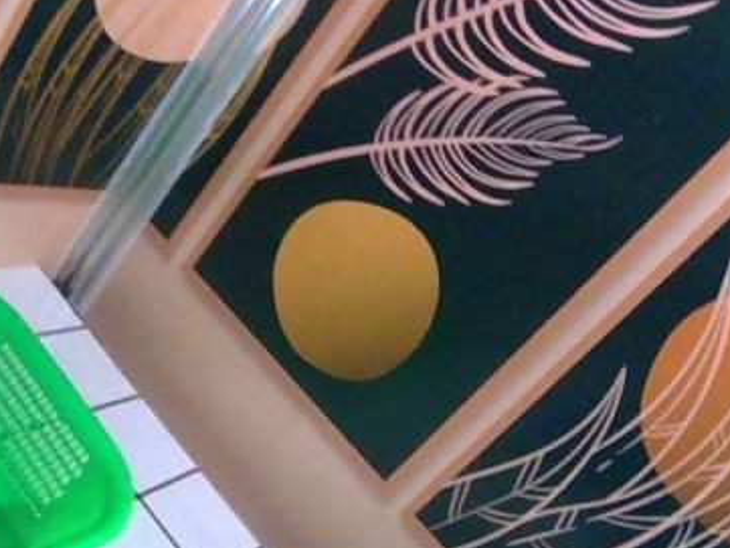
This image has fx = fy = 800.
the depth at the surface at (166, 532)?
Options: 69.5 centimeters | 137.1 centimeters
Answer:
69.5 centimeters
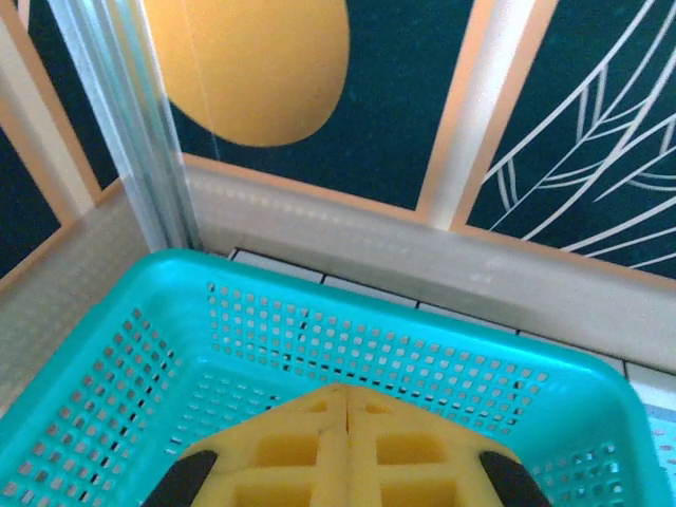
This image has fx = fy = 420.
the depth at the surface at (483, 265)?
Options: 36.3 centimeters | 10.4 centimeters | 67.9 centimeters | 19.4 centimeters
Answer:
36.3 centimeters
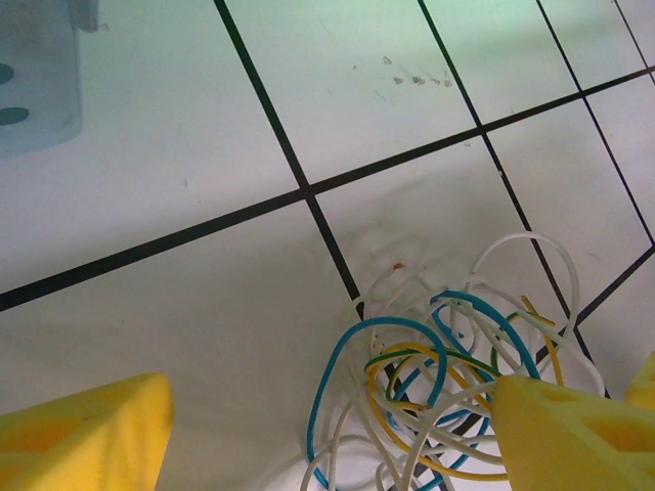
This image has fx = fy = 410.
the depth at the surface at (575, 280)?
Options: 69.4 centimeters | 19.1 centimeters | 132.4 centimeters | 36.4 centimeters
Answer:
19.1 centimeters
